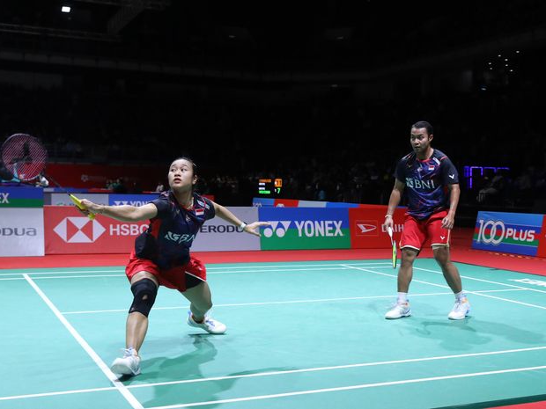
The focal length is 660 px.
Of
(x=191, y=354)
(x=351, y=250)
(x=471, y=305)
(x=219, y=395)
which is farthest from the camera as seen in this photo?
(x=351, y=250)

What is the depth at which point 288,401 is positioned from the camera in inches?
173

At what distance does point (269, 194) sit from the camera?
3145cm

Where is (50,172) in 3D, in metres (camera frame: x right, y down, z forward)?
(-11.64, -1.66, 34.75)

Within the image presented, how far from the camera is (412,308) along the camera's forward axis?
8.12 m

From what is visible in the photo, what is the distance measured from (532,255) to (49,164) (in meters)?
26.9

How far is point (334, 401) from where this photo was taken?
440 cm

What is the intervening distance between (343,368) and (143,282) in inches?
67.6

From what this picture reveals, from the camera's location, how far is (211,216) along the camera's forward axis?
566 cm

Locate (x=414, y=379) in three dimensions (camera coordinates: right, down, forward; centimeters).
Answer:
(105, 131, 494)

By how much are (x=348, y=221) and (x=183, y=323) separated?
939 centimetres

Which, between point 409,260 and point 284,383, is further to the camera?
point 409,260

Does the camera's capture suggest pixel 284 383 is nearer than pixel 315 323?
Yes

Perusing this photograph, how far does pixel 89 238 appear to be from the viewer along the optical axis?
13770 mm

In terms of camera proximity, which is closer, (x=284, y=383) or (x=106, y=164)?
(x=284, y=383)

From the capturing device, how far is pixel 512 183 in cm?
2207

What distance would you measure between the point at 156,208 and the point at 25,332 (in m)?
2.44

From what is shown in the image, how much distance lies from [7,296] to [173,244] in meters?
4.22

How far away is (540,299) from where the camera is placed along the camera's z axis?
8934 millimetres

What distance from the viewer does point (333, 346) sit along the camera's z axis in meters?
6.02

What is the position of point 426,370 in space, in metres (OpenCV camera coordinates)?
(1.21, 1.31, 5.20)

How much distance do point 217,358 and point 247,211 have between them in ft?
31.3

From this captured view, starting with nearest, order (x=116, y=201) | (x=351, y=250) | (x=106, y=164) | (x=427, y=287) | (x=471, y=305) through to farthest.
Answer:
(x=471, y=305) → (x=427, y=287) → (x=351, y=250) → (x=116, y=201) → (x=106, y=164)
